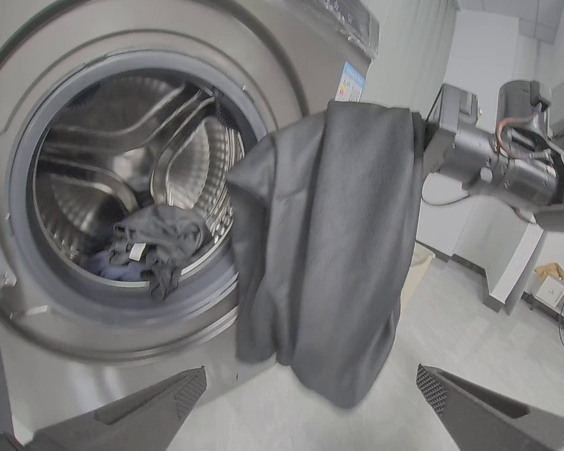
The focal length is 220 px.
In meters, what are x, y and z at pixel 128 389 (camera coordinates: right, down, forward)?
(-0.258, 0.251, 0.263)

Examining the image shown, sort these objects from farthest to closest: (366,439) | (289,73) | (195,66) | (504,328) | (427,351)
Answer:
(504,328)
(427,351)
(366,439)
(289,73)
(195,66)

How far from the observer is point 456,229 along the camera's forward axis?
6.280 feet

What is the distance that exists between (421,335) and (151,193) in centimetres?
110.4

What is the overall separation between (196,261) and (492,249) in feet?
8.763

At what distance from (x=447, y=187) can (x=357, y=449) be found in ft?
7.844

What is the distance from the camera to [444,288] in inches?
52.20

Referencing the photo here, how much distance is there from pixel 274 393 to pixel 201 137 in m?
0.662

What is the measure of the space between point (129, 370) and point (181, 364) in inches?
3.61

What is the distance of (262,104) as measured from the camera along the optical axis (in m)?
0.270

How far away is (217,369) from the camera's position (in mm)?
393

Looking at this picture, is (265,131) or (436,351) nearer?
(265,131)

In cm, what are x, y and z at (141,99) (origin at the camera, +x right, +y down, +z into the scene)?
(-28.7, -26.0, 39.3)

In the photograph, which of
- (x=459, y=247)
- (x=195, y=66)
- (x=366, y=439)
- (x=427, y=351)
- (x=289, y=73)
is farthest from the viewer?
(x=459, y=247)

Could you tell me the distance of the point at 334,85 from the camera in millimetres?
315

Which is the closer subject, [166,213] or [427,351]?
[166,213]

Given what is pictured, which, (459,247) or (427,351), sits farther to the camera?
(459,247)

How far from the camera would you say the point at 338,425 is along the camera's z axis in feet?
1.327

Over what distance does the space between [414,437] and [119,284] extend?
2.492 ft

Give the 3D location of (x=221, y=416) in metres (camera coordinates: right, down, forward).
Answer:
(-0.153, 0.428, 0.393)

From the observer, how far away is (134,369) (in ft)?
0.866

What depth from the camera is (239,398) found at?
0.447 meters

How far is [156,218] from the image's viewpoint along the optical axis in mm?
356
